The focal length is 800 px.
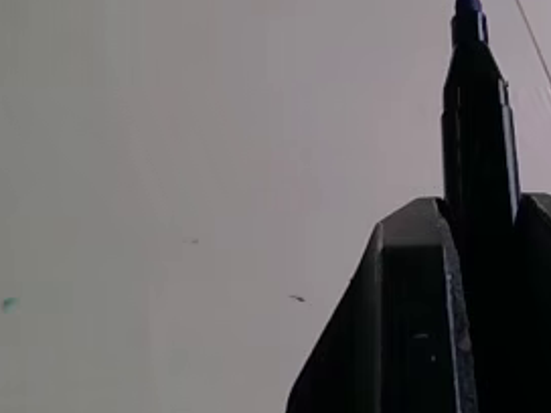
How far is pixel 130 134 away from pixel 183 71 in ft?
0.098

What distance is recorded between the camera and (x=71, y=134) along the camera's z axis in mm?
241

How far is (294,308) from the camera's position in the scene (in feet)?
0.758

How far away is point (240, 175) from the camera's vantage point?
24.7 cm

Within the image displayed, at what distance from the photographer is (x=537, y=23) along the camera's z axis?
31.0 cm

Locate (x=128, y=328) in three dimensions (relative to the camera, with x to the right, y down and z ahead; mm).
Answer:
(-38, 32, 218)

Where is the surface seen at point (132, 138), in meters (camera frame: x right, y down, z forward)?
(-0.042, -0.020, 0.245)

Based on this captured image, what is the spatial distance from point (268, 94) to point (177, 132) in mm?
34

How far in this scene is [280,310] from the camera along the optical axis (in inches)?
9.04

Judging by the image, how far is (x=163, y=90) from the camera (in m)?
0.255

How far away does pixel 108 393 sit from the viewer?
20.9 cm

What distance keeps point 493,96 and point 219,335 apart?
14.1 centimetres

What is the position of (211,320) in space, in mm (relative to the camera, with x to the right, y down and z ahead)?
(-17, 31, 224)

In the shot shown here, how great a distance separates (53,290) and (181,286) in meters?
0.033

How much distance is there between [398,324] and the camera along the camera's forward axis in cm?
6.8

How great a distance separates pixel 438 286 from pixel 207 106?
192 mm

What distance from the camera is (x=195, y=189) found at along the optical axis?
0.793ft
